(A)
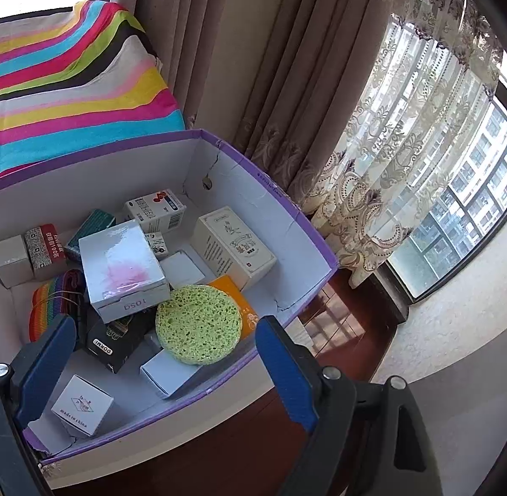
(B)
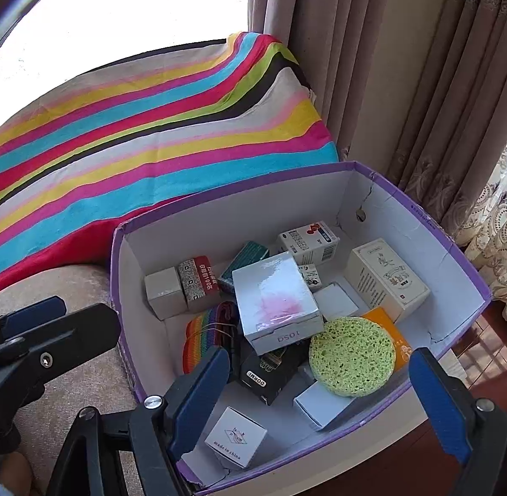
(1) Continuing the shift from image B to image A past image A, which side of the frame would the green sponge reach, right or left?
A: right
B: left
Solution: B
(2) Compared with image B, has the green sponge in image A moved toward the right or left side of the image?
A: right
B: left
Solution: B
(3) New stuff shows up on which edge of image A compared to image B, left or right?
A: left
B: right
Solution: B
